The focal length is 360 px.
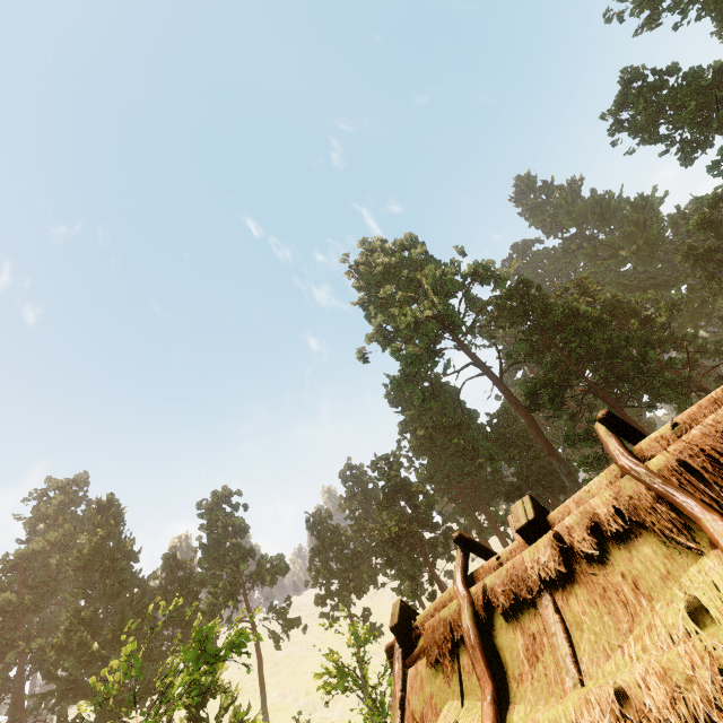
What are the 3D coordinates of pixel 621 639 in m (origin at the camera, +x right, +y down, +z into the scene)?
(1.68, 1.80, 2.33)

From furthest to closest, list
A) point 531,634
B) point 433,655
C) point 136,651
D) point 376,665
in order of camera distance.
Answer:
point 376,665, point 136,651, point 433,655, point 531,634

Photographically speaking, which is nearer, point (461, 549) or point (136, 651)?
point (461, 549)

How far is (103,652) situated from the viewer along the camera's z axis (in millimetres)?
32719

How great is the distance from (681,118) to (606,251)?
33127 millimetres

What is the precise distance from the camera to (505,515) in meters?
47.4

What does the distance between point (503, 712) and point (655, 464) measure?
2.16 m

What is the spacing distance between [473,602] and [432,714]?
1.04 m

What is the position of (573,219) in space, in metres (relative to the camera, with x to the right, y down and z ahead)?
(38.89, -26.03, 66.38)

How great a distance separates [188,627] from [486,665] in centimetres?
4755

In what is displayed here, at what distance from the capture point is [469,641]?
9.95 feet

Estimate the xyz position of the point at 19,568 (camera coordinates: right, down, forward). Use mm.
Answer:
(-37340, 22651, 39500)

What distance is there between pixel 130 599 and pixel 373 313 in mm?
41129

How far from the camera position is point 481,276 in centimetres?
3722

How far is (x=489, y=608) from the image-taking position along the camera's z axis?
3.41 metres

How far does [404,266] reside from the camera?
156ft

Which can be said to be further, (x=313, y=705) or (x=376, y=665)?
(x=376, y=665)

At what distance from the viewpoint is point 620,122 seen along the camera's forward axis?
3741 centimetres

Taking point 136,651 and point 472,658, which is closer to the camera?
point 472,658

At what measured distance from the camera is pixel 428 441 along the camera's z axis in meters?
46.2

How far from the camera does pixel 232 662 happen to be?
236 ft

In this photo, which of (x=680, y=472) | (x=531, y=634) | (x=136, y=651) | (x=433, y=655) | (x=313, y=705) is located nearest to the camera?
(x=680, y=472)

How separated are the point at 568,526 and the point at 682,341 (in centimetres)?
4071
